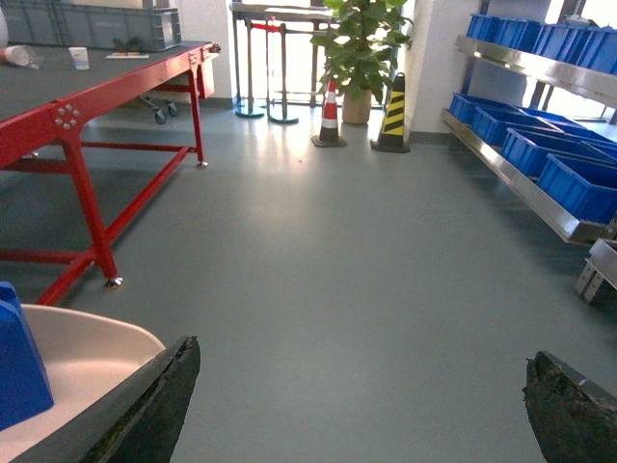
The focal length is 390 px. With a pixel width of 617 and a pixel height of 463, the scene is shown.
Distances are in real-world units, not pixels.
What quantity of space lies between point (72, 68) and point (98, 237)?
82.6 centimetres

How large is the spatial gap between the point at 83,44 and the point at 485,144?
2.59 meters

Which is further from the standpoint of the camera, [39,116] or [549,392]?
[39,116]

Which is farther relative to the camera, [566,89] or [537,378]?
[566,89]

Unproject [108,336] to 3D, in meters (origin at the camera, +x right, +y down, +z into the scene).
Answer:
(-0.149, 0.070, 0.277)

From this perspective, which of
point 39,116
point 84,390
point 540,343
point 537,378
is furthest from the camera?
point 540,343

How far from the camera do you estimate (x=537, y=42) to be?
205.0cm

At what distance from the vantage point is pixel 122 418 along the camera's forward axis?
0.07m

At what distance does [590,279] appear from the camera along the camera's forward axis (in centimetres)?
175.8

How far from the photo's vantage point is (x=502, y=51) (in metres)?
2.34

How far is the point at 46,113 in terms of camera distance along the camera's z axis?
1193 millimetres

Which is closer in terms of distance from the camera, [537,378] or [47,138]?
[537,378]

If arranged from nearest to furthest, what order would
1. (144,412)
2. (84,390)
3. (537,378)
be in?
(144,412) < (537,378) < (84,390)

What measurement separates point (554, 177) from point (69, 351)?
211.4cm

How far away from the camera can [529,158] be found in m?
2.07

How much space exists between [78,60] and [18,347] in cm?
193.9

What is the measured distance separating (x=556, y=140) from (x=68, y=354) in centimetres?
271.6

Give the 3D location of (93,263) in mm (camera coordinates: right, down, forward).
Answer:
(-947, 106, 1633)

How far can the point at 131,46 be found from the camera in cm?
223.4

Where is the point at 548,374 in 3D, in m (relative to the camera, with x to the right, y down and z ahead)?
(0.055, 0.032, 0.091)

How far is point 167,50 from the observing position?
2.39 metres

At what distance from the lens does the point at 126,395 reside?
0.247 ft

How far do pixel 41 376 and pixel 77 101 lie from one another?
1.42 m
